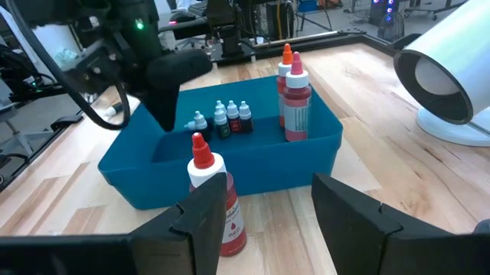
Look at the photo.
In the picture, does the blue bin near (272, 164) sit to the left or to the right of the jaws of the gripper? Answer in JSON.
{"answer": "right"}
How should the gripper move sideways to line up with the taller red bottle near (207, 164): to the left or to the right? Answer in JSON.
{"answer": "left"}
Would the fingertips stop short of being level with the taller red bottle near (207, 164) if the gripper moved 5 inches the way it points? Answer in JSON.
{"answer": false}
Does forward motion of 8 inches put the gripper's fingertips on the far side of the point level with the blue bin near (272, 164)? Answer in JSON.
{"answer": true}
